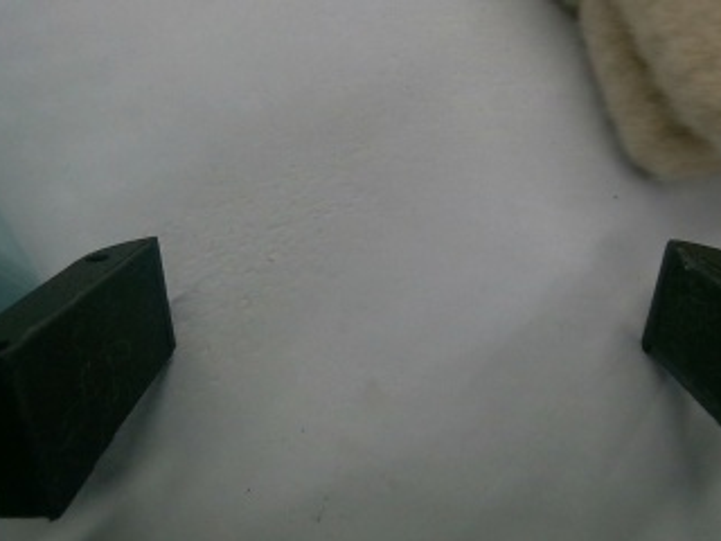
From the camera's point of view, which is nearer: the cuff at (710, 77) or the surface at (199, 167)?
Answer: cuff at (710, 77)
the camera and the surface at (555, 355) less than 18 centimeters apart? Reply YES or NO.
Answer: YES
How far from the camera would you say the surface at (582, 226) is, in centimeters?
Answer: 10.6
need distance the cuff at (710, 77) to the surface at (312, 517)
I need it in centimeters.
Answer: 10.6
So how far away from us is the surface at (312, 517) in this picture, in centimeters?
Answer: 8.4
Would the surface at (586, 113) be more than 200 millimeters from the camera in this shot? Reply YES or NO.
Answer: NO
